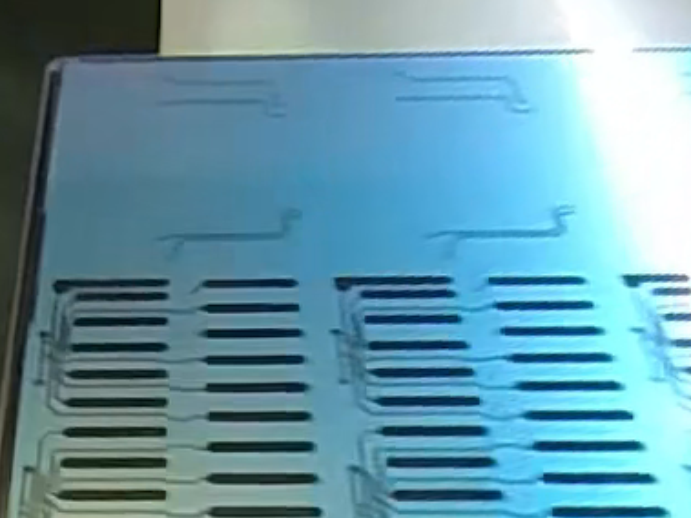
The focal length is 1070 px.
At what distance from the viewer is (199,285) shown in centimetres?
62.4

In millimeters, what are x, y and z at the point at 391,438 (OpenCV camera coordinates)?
(21, 92, 557)

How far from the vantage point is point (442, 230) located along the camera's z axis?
2.217 feet

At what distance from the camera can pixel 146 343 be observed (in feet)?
1.921

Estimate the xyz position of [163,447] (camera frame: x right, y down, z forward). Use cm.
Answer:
(-9.3, 9.6, 53.4)

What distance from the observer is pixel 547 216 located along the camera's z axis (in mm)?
689

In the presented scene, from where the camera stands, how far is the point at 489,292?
25.22 inches

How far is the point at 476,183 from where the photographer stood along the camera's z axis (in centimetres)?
70.9

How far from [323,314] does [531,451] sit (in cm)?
13.4

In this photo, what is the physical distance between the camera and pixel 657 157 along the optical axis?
29.30 inches

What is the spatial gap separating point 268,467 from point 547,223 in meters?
0.250

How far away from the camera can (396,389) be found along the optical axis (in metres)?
0.578

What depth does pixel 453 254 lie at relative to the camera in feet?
2.175

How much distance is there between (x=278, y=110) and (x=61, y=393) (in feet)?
0.976

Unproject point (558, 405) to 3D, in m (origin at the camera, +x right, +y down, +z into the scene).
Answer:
(0.106, 0.077, 0.581)
